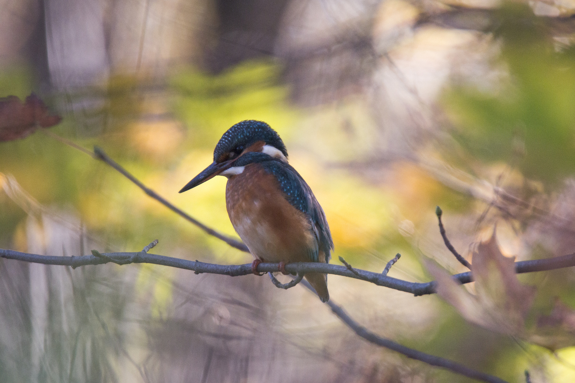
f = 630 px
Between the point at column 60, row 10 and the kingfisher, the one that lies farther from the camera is the point at column 60, row 10.
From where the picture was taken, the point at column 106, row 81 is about 53.4 cm away.
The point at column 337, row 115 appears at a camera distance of 60.5 cm.
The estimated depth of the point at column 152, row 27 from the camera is 58.3 cm.
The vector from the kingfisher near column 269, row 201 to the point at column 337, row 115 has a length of 21.1 cm.
